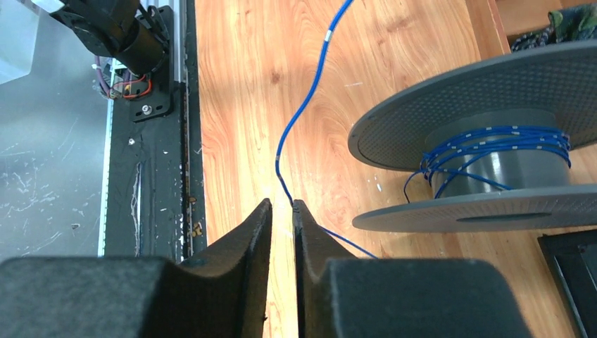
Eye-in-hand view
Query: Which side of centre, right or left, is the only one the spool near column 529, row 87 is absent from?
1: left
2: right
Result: 1
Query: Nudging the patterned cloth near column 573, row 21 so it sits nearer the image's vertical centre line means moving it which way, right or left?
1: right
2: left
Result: 2
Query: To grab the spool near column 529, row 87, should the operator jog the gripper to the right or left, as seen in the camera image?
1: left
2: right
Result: 2
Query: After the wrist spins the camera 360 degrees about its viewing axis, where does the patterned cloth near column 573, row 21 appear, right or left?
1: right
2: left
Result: 1
